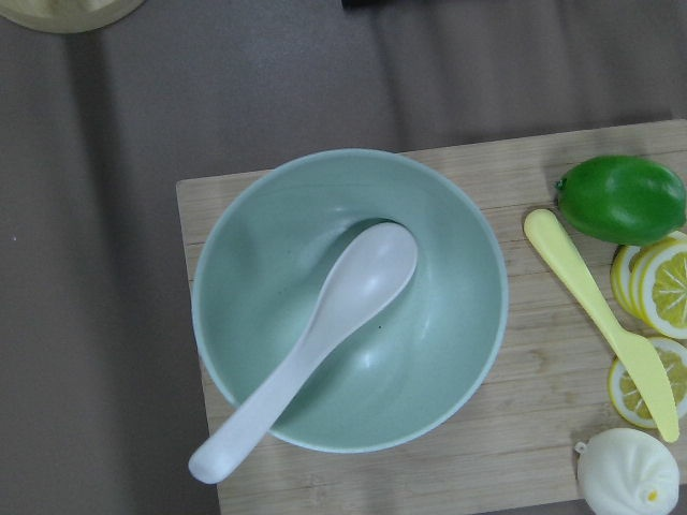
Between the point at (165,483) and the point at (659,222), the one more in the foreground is the point at (659,222).
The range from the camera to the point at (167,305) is 32.8 centimeters.
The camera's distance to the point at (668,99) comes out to 32.8 centimeters.
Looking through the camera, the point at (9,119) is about 32.4 centimeters away.
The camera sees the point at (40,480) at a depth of 33.1 centimeters.
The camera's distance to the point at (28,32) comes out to 32.3 centimeters.
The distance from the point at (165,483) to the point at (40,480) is 8.4 centimeters.
